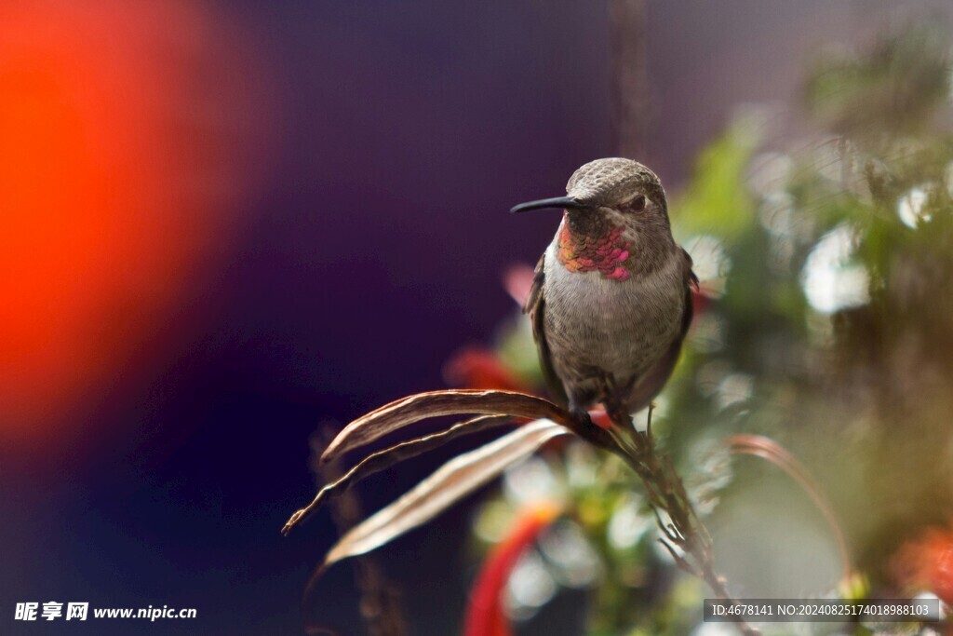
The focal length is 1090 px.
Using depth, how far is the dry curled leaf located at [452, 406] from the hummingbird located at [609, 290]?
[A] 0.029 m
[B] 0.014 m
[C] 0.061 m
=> [C]
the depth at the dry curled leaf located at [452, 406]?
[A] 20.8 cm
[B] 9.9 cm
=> [A]
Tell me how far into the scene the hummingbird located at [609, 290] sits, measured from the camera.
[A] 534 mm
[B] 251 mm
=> [B]
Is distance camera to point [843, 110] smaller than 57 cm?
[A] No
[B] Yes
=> [B]
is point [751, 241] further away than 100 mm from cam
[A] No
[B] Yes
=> [B]
